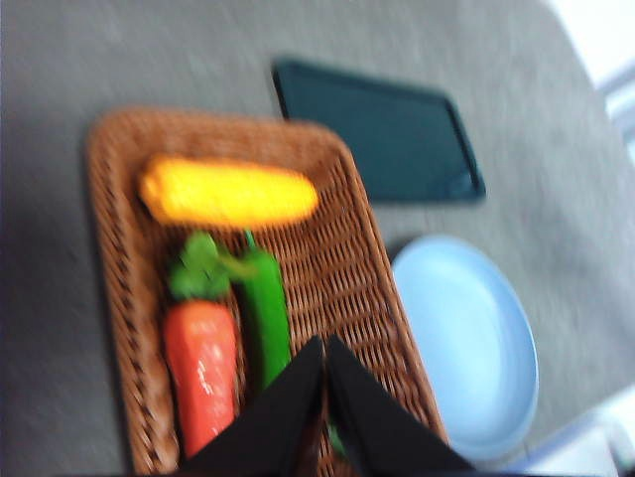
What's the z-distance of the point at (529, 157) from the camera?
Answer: 68.5 centimeters
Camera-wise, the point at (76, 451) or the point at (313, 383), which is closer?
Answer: The point at (313, 383)
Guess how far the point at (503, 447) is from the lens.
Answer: 42.0 centimeters
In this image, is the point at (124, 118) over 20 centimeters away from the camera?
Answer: Yes
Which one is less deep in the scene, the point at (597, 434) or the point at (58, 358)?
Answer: The point at (58, 358)
